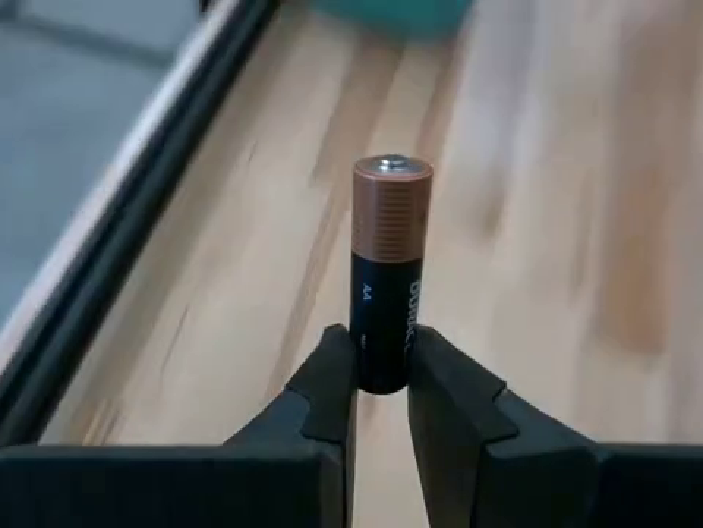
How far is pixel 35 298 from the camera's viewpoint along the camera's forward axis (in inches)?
8.33

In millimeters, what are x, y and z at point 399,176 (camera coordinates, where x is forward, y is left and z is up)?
(77, -8, 14)

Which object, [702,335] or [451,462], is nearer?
[451,462]

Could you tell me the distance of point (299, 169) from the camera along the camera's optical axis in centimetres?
27.0

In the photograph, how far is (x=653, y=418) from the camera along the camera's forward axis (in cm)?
22.0

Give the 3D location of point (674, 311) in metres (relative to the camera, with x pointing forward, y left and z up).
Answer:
(0.246, -0.167, -0.025)

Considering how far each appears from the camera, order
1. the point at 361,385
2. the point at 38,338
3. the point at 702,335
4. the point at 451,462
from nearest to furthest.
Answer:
the point at 451,462, the point at 361,385, the point at 38,338, the point at 702,335

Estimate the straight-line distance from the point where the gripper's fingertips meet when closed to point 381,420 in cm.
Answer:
11.4

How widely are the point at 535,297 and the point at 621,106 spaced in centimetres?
16.0

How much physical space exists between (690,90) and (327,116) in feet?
0.812

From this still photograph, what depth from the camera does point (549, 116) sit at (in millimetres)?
303

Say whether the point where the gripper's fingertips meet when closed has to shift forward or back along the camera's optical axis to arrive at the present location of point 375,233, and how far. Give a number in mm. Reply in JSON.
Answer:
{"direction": "back", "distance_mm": 29}

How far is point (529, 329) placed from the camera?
23.6 centimetres

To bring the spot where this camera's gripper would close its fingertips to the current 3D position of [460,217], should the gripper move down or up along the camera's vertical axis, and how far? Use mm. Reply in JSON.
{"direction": "up", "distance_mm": 45}

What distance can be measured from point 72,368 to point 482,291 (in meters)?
0.199

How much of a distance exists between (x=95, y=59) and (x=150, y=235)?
1386mm

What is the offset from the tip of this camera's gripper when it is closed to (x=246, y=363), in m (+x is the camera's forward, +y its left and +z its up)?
(0.109, 0.057, -0.026)

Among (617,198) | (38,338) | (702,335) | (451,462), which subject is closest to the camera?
(451,462)

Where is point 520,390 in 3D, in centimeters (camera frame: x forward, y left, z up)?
(22.2, -7.9, -5.9)

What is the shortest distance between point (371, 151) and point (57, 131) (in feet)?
4.105

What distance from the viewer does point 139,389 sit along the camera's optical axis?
0.689 ft

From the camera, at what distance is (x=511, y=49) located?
1.079 feet

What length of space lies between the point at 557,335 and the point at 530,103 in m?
0.156

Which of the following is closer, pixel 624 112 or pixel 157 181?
pixel 157 181

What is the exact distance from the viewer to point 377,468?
203 mm

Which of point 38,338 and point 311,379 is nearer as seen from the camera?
point 311,379

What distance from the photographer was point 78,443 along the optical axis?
7.80 inches
